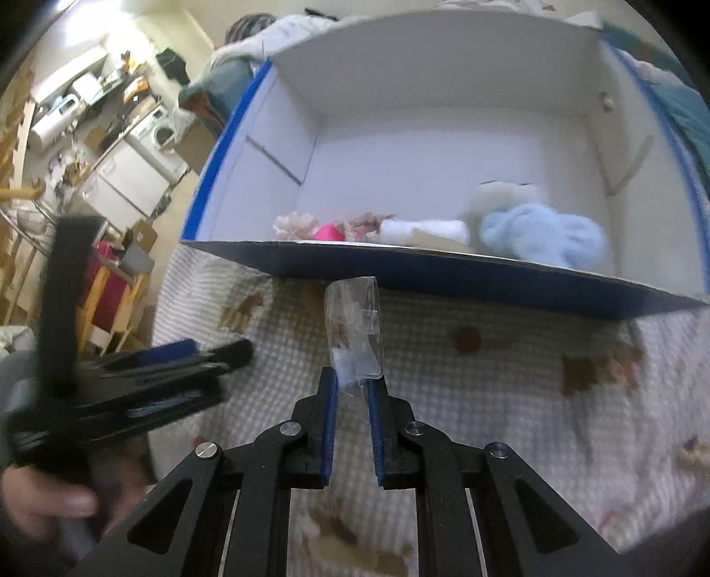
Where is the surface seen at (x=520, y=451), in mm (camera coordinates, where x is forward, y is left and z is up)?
(121, -98, -84)

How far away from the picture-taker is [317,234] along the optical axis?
22.0 cm

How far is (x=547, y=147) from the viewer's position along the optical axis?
0.179m

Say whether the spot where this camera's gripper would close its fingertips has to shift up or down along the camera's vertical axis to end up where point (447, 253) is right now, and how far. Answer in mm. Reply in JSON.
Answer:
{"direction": "up", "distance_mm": 57}

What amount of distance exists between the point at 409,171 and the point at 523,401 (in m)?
0.220

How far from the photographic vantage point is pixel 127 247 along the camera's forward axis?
1.297 meters

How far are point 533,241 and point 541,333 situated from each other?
0.254 ft

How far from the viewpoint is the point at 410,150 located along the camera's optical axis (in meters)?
0.239

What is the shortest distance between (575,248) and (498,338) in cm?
8.4

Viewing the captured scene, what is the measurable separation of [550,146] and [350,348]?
264 millimetres

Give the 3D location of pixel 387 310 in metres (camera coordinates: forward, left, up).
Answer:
(0.211, -0.027, -0.002)

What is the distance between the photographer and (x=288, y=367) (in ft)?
0.702

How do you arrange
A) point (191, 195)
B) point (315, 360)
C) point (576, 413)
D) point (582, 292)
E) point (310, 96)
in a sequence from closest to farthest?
1. point (582, 292)
2. point (576, 413)
3. point (315, 360)
4. point (310, 96)
5. point (191, 195)

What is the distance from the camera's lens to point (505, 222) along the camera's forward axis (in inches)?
5.69

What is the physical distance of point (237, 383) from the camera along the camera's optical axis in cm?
20.7

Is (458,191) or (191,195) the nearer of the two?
(458,191)

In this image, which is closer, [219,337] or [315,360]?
[315,360]

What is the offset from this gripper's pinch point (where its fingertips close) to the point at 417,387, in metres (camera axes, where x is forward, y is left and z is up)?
(0.047, -0.042, -0.018)

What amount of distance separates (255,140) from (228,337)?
0.188 metres

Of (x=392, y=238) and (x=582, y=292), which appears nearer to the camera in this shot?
(x=582, y=292)

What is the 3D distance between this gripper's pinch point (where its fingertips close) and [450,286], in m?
0.080

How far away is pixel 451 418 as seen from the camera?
155 mm

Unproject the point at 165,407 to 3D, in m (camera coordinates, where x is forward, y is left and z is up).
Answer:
(0.095, 0.083, -0.044)

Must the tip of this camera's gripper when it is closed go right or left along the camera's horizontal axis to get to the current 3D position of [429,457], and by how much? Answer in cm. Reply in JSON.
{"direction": "right", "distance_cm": 2.0}

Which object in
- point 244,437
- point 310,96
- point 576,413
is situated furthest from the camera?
point 310,96

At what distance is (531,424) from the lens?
130mm

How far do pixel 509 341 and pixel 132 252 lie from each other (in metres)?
1.934
